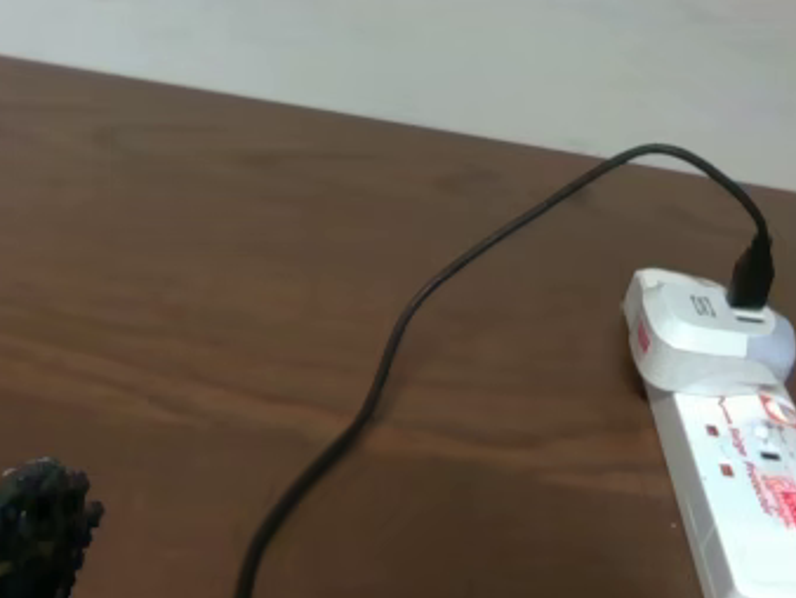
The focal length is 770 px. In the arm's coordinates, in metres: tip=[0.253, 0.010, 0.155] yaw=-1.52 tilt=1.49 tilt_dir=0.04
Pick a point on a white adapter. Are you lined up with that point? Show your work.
White adapter: at (714, 351)
Spot straight below the gripper: below the image
Gap right in the image ≈ 0.136 m
Gap up in the image ≈ 0.205 m
Image right, in the arm's axes = (cos(yaw), sin(yaw)) = (cos(-1.52), sin(-1.52)) = (0.051, -0.999)
Image up, in the arm's axes = (-sin(yaw), cos(yaw)) = (0.999, 0.051)
Move = gap right × image right + gap up × image up = 0.136 × (0.051, -0.999) + 0.205 × (0.999, 0.051) = (0.212, -0.125) m
Target = tip + move = (0.253, 0.010) + (0.212, -0.125) = (0.465, -0.115) m
Length of the move = √(0.212² + (-0.125)²) = 0.246 m
Lined up (within 0.02 m)? 0.246 ≥ 0.02, so no
